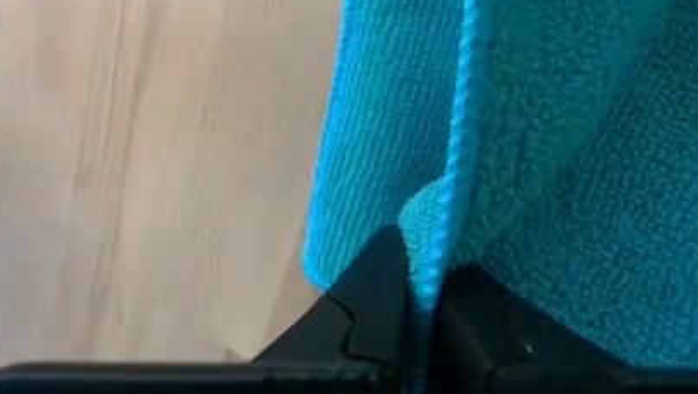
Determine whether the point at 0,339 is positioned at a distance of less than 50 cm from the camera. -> Yes
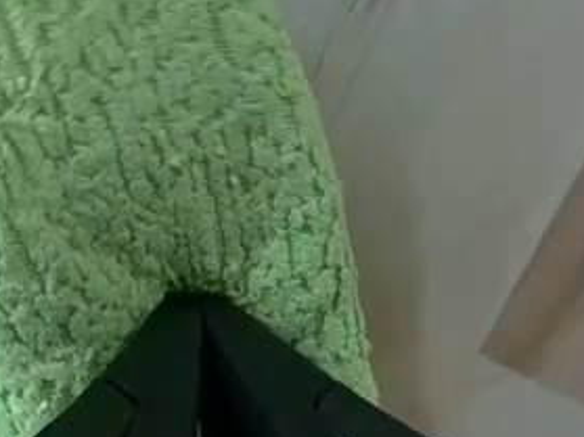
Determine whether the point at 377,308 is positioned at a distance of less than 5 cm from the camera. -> No
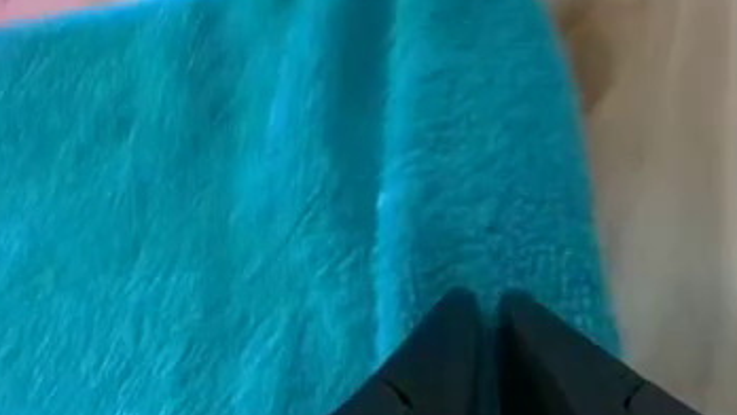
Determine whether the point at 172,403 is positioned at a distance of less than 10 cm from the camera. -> No
